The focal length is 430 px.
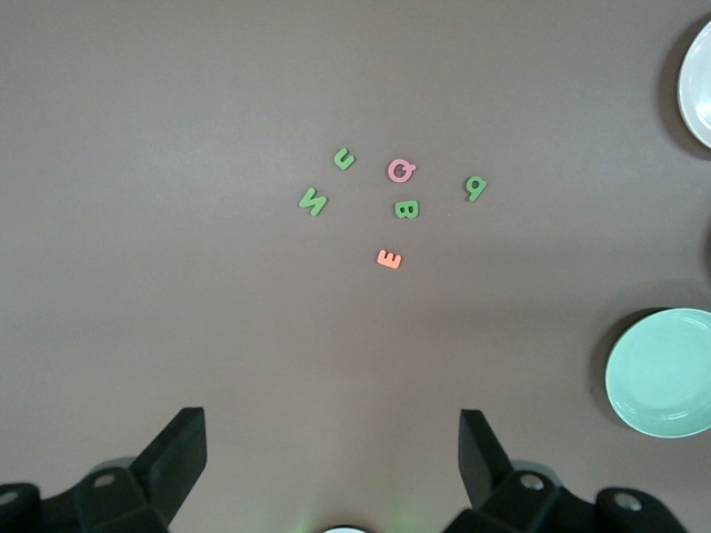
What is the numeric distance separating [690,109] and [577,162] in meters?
0.152

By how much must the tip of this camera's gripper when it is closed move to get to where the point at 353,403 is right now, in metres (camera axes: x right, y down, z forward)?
(0.002, 0.146, 0.512)

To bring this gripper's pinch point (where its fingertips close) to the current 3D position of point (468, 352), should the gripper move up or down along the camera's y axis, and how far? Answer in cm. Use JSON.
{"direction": "down", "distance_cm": 6.1}

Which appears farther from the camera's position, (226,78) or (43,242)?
(43,242)

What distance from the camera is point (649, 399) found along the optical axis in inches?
25.57

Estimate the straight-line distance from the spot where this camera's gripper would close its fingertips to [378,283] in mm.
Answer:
482

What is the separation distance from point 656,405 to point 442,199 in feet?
1.494

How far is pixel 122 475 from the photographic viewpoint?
0.106 metres

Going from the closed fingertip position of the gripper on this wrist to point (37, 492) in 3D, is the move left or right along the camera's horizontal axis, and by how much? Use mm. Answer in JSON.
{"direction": "left", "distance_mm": 67}

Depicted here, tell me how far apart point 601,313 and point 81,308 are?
795 mm

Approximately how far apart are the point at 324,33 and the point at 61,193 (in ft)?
1.490

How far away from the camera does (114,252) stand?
2.139 ft

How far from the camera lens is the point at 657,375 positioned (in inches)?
25.27

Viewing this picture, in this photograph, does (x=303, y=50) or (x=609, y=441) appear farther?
(x=609, y=441)

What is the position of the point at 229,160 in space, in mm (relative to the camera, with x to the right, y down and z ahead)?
(-188, -160, 621)

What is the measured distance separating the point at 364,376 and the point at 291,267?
0.669ft

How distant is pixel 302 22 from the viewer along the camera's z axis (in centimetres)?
58.7

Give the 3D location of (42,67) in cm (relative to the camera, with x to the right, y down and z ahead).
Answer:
(-45.2, -29.2, 61.1)

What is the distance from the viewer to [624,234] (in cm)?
61.5

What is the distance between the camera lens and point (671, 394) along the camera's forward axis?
2.120 ft

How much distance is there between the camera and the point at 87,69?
609 millimetres

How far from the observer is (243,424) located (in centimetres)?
69.0

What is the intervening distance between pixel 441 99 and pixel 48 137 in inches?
22.58

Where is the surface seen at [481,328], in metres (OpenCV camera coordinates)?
(0.184, 0.086, 0.647)
